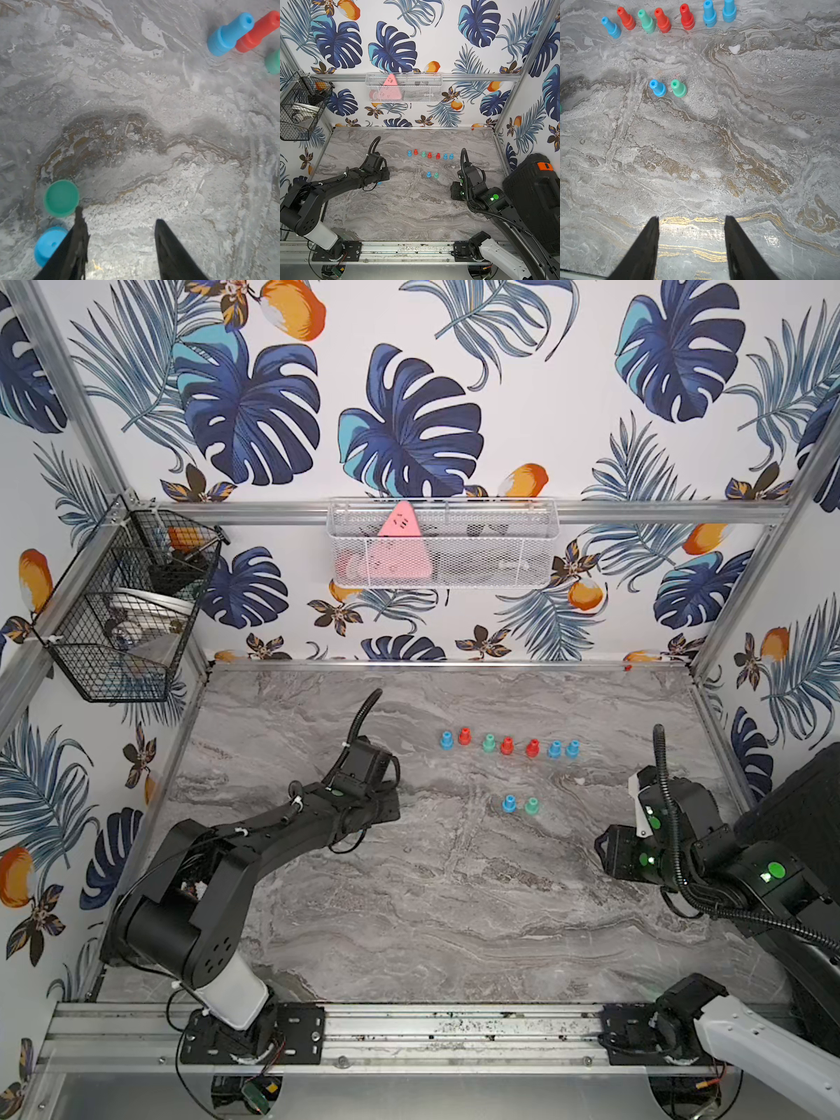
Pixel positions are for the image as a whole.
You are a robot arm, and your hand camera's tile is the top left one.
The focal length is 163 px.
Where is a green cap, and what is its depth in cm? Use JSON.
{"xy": [60, 198], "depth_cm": 12.8}
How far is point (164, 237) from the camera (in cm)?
7.7
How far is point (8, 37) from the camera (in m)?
0.137
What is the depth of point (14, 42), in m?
0.138
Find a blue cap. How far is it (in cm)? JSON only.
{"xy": [49, 245], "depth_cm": 12.2}
